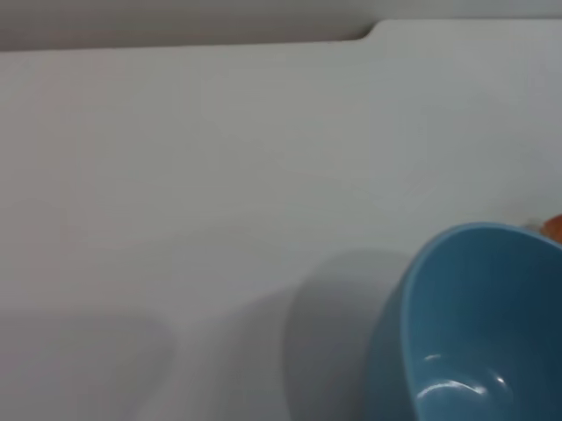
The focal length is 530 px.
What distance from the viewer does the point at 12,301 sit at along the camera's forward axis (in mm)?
209

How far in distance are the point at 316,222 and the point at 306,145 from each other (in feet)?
0.193

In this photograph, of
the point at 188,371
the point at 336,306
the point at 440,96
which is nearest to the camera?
the point at 188,371

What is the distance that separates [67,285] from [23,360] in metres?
0.034

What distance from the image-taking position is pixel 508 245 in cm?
23.9

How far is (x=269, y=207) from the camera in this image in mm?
289

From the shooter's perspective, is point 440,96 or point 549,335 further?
point 440,96

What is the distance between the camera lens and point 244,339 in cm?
23.8

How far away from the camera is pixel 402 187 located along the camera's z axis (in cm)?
34.4

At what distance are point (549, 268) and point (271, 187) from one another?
14.2 cm

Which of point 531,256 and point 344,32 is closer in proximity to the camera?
point 531,256

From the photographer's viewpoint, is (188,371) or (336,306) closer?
(188,371)

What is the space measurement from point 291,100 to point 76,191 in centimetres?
15.9

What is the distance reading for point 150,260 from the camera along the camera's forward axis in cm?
24.2

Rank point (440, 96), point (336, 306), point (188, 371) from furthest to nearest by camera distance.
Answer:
point (440, 96) → point (336, 306) → point (188, 371)

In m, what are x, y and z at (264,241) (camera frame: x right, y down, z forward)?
(-0.005, 0.015, 0.274)

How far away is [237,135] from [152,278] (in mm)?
110

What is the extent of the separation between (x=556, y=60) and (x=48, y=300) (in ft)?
1.827

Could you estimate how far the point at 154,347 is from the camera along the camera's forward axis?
0.721 ft

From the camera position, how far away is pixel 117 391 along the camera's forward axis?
0.671ft

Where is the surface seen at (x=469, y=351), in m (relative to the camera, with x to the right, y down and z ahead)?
(0.096, 0.069, 0.266)

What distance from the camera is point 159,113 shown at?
0.977 feet

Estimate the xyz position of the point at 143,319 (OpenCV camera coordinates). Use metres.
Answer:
(-0.055, 0.045, 0.225)
